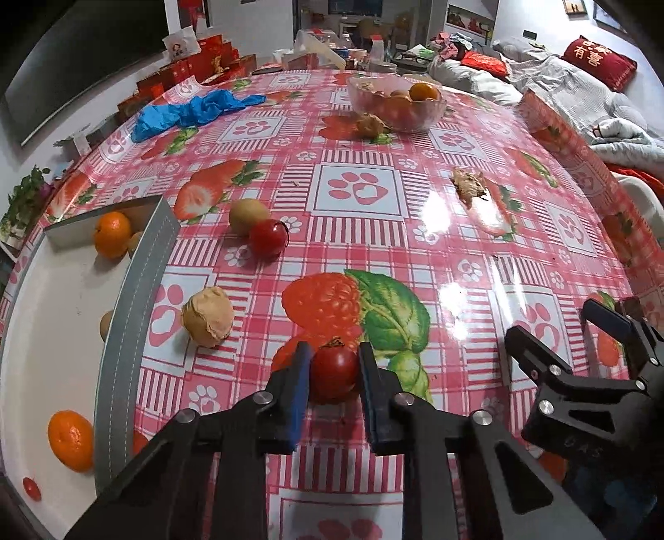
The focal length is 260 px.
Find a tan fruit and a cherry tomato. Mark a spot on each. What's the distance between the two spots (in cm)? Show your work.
Tan fruit: at (245, 212), depth ≈ 15.3 cm
Cherry tomato: at (268, 237), depth ≈ 14.9 cm
Difference in the image plane ≈ 2.5 cm
Depth difference = 15.3 − 14.9 = 0.4 cm
Distance = √(difference in the image plane² + depth difference²) = √(2.5² + 0.4²) = 2.5 cm
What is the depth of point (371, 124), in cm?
22.8
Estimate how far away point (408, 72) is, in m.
0.519
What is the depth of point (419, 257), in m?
0.163
